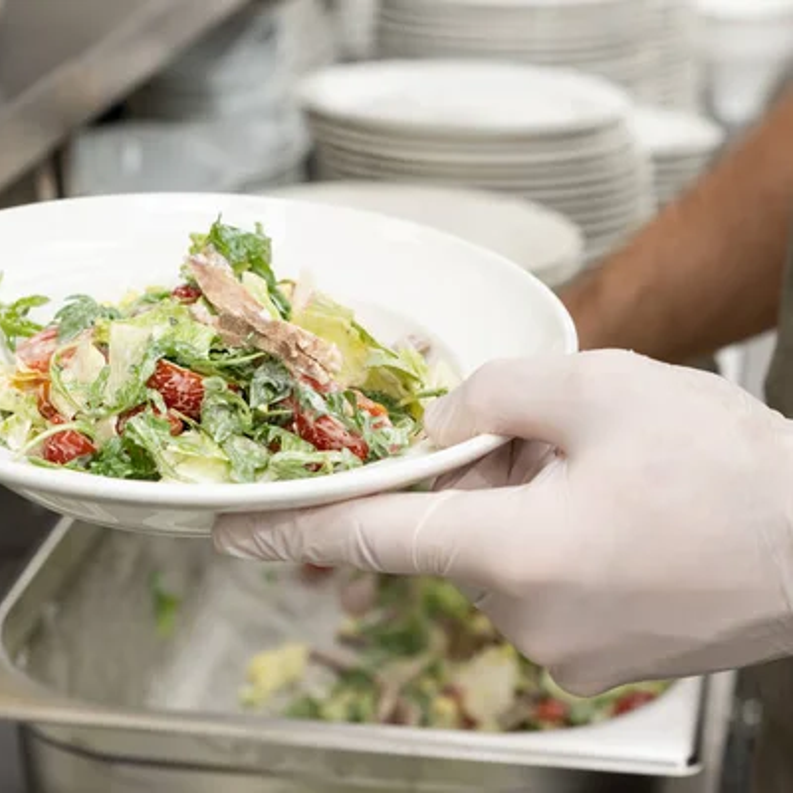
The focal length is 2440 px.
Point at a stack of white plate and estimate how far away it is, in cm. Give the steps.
Position in the image: (486, 137)
Edges: (300, 94), (649, 169)
Span in pixels = sqrt((649 - 300)^2 + (169 - 94)^2) = 357 px
Real span: about 24.9 cm
Depth = focal length * real span / span in pixels = 2440 * 24.9 / 357 = 170.2 cm
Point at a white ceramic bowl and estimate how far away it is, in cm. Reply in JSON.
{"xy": [133, 248], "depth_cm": 95.0}
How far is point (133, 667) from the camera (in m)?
1.269
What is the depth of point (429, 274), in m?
0.930
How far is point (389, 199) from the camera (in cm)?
161.9
